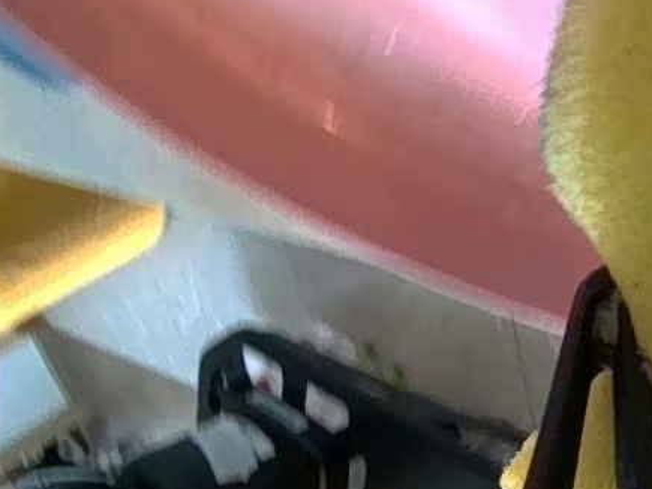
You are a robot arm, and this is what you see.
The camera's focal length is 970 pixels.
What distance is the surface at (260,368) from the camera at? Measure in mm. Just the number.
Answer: 570
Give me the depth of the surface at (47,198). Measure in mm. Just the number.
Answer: 2218
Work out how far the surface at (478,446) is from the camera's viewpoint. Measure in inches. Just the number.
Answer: 18.7
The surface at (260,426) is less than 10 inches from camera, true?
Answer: No
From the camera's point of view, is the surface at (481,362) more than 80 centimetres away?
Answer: Yes
